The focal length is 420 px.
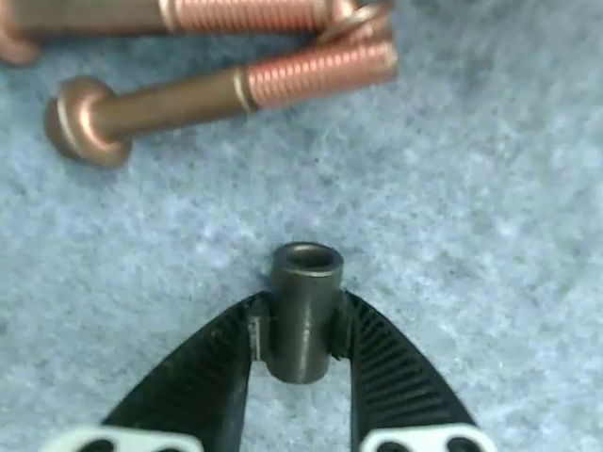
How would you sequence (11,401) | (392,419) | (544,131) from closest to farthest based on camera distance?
(392,419) < (544,131) < (11,401)

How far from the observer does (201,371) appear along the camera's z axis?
91mm

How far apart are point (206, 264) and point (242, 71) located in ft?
0.184

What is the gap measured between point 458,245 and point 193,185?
0.071 meters

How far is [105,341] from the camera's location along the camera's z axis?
127 mm

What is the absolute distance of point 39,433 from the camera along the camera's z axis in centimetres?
14.1

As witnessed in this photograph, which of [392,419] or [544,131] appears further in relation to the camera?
[544,131]

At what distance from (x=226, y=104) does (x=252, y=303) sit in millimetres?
54

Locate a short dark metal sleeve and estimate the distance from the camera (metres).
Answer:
(304, 315), 0.106 metres

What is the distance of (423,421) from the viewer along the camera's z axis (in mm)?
79

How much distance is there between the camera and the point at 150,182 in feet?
0.355

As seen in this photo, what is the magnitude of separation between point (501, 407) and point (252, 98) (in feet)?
0.391

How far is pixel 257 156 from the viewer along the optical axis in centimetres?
10.5

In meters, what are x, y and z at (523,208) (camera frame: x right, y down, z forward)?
(0.054, -0.005, 0.109)

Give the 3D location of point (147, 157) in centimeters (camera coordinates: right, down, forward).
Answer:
(-4.1, -1.7, 10.6)

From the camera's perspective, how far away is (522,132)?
0.102 m

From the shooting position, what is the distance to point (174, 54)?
0.318 ft
